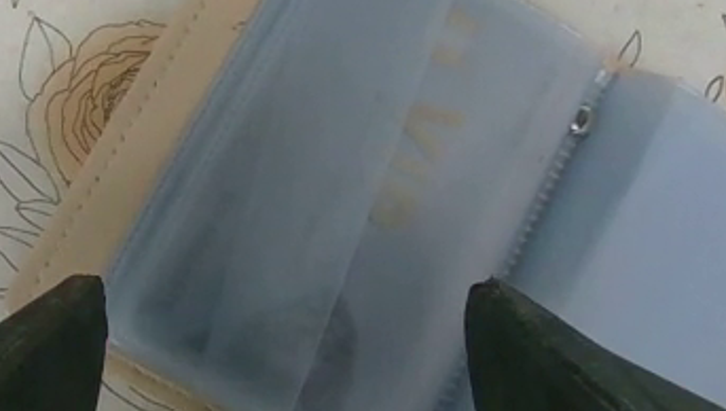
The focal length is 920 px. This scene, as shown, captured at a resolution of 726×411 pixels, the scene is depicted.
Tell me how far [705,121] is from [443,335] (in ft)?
0.231

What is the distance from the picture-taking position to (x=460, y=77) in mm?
181

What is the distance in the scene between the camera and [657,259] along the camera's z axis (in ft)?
0.612

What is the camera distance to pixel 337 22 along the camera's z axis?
175 millimetres

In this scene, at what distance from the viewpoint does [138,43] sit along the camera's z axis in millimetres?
175

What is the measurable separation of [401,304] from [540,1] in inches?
2.84

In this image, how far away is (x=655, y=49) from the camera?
0.200 m

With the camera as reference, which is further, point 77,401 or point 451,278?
point 451,278

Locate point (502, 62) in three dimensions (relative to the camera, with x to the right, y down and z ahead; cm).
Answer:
(2.7, -2.8, 18.4)

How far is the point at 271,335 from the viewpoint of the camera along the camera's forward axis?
16.5 centimetres

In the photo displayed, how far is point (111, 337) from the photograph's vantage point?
0.161m

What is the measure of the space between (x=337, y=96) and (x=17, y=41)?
0.062 meters

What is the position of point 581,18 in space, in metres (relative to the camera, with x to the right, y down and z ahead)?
(0.046, -0.040, 0.197)

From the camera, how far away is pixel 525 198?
7.19 inches

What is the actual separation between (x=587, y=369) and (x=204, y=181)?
0.283 feet

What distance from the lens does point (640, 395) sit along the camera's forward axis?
97mm

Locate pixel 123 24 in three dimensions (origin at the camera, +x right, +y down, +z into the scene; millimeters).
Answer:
(-47, -35, 175)

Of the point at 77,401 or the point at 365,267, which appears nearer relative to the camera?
the point at 77,401

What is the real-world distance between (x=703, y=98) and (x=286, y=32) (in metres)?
0.088

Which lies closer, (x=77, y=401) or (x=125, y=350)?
(x=77, y=401)

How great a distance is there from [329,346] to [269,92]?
1.91 inches
